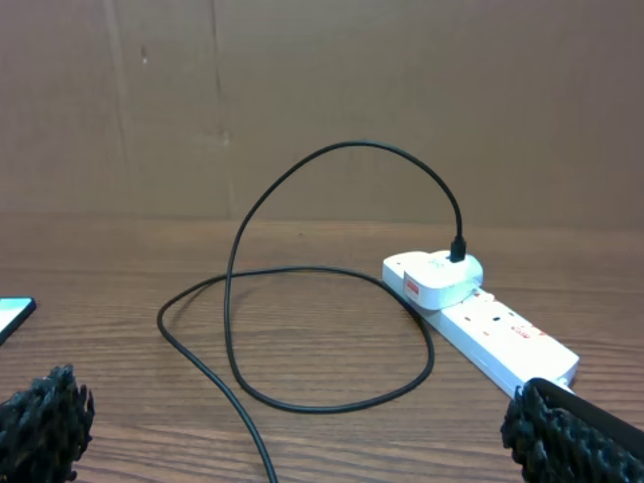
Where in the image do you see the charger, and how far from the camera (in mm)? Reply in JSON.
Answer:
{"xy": [444, 279], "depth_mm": 389}

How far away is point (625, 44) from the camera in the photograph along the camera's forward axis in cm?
52.3

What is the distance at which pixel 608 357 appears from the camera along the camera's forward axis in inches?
14.82

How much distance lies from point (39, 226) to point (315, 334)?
47.8 centimetres

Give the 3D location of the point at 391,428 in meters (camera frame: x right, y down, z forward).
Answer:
(0.049, 0.133, 0.310)

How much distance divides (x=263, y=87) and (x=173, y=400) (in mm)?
407

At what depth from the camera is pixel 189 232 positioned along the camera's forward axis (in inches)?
23.80

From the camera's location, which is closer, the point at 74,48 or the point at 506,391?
the point at 506,391

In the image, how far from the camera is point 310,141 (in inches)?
23.53

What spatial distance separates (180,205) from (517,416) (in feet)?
2.020

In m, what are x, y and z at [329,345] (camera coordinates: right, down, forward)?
(0.006, 0.093, 0.391)

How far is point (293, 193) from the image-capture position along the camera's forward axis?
0.631 metres

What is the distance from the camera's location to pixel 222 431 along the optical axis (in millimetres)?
307

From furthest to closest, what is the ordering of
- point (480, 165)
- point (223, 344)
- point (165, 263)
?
point (480, 165)
point (165, 263)
point (223, 344)

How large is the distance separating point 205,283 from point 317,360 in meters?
0.172

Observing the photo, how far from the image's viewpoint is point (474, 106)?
0.565 meters

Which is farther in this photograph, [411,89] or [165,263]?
[411,89]

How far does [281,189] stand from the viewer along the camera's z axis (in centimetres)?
63.0
